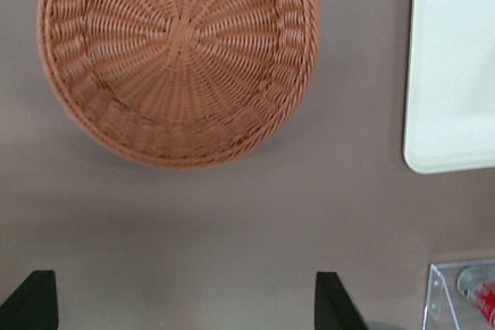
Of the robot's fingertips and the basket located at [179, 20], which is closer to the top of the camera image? The basket located at [179, 20] is closer to the top edge than the robot's fingertips.
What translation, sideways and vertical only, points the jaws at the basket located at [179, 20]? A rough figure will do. Left by 1 inch, then up by 5 inches.
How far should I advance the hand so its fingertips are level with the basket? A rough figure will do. 14 inches.
